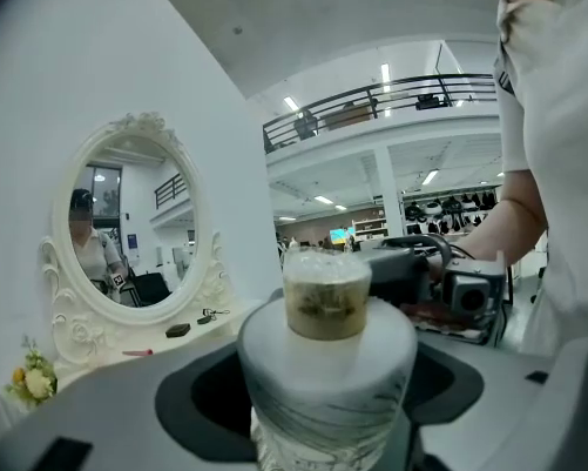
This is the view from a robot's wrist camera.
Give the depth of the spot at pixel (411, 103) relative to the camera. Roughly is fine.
233 cm
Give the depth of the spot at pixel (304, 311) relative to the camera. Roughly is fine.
7 cm
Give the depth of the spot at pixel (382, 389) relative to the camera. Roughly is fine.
5 cm
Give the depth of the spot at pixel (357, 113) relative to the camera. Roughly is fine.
274 cm
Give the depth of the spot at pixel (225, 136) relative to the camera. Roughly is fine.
87 cm
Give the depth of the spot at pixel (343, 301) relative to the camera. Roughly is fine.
7 cm
